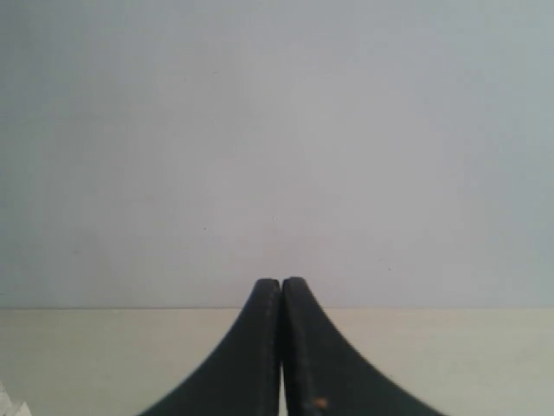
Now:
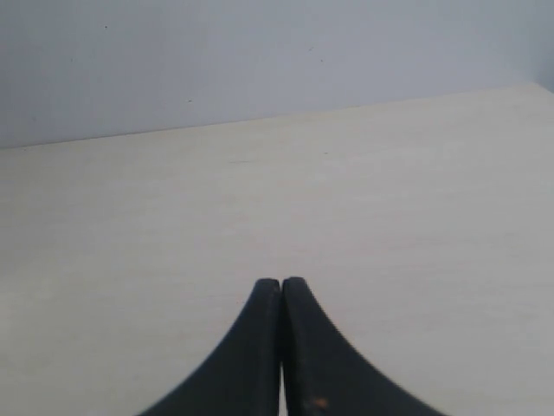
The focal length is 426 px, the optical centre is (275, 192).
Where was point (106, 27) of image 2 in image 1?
[209, 230]
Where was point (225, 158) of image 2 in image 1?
hidden
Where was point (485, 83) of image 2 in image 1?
[550, 303]
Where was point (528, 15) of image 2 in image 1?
out of view
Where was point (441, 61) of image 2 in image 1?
[508, 282]
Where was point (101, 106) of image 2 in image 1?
[193, 285]
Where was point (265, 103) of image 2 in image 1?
[337, 297]
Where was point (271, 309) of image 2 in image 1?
on the gripper
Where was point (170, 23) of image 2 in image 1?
[262, 232]
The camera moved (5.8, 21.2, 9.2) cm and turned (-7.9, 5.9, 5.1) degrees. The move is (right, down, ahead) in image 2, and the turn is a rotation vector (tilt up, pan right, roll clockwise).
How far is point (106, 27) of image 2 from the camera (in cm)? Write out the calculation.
Same point in image 1: (209, 230)
Lens distortion: small
With the camera's turn undone = (209, 230) rotated by (7.9, -5.9, -5.1) degrees = (165, 179)
Disparity in y = 179 − 27 = 152 px
Pixels from centre = 179 − 192 = -13 px
Depth = (focal length × move down − pixels from centre × move ahead) / disparity = (426 × 21.2 − (-13) × 9.2) / 152 = (9031.2 − (-119.6)) / 152 = 9150.8 / 152 = 60.2 cm
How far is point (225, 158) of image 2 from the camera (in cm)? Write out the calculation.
Same point in image 1: hidden, so can't triangulate
Estimated depth ≈ 58.3 cm
